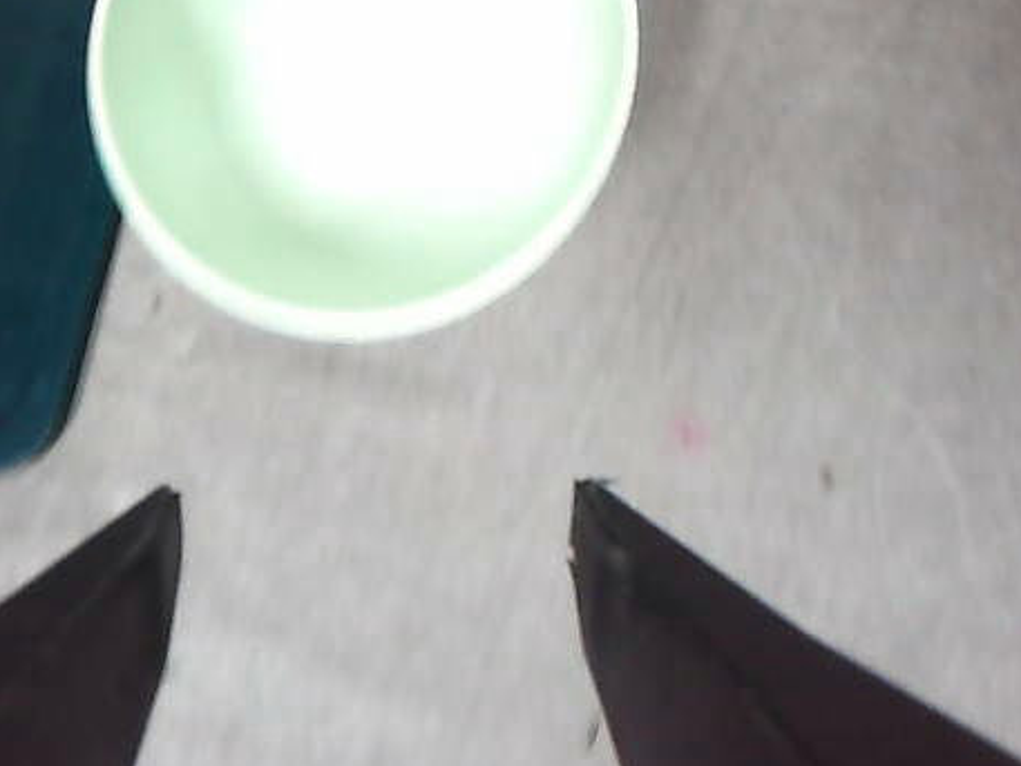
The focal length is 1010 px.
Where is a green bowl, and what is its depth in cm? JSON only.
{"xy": [365, 21], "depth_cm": 30.4}
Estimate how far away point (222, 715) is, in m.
0.29
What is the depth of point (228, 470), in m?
0.30
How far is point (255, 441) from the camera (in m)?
0.30
